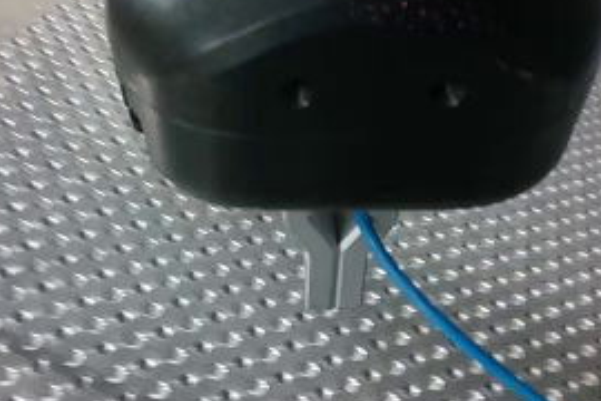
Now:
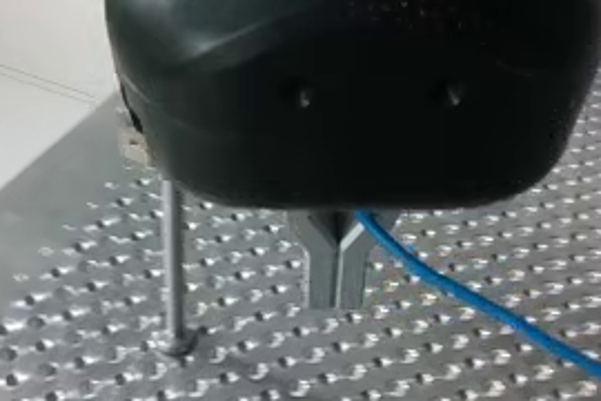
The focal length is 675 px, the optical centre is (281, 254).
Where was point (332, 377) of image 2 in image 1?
[69, 330]
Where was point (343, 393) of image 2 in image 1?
[77, 345]
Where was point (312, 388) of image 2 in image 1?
[45, 341]
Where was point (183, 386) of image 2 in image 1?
out of view
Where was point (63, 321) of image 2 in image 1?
out of view
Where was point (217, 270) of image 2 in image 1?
out of view
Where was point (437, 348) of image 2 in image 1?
[184, 302]
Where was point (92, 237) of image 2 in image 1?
out of view
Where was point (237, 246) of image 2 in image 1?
out of view
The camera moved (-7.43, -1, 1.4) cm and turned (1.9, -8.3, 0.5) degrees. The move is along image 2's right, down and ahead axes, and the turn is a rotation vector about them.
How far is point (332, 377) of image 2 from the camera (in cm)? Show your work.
Same point in image 1: (69, 330)
Lens distortion: small
Corrected for the turn = (69, 330) rotated by (-1.9, 8.3, -0.5) degrees = (173, 351)
Disparity in x = 173 − 332 = -159 px
Pixels from centre = 173 − 281 = -108 px
Depth = (focal length × move right − pixels from centre × move ahead) / disparity = (675 × (-7.43) − (-108) × 1.4) / (-159) = (-5015.25 − (-151.2)) / (-159) = -4864.05 / (-159) = 30.6 cm
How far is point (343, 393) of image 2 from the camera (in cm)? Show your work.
Same point in image 1: (77, 345)
Lens distortion: small
Corrected for the turn = (77, 345) rotated by (-1.9, 8.3, -0.5) degrees = (180, 366)
Disparity in x = 180 − 343 = -163 px
Pixels from centre = 180 − 281 = -101 px
Depth = (focal length × move right − pixels from centre × move ahead) / disparity = (675 × (-7.43) − (-101) × 1.4) / (-163) = (-5015.25 − (-141.4)) / (-163) = -4873.85 / (-163) = 29.9 cm
